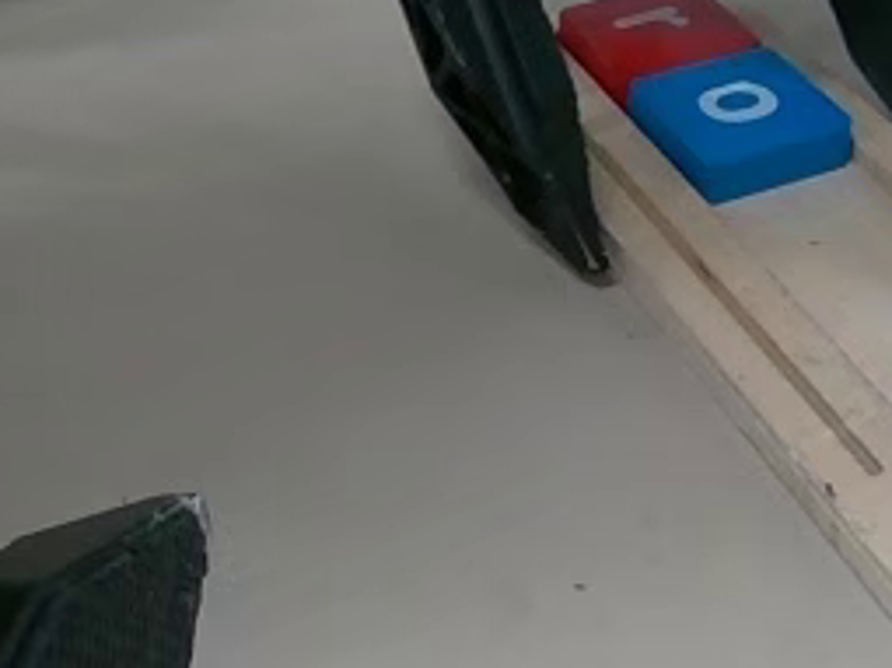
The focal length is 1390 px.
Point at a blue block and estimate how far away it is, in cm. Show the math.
Location: (746, 124)
Opposite edges: (660, 148), (827, 98)
Span in pixels = sqrt((827 - 660)^2 + (148 - 98)^2) = 174 px
Actual span ≈ 3.3 cm
Depth = focal length * actual span / span in pixels = 1390 * 3.3 / 174 = 26.4 cm
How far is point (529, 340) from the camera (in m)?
0.216
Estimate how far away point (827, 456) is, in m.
0.193
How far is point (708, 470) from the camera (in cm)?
19.4
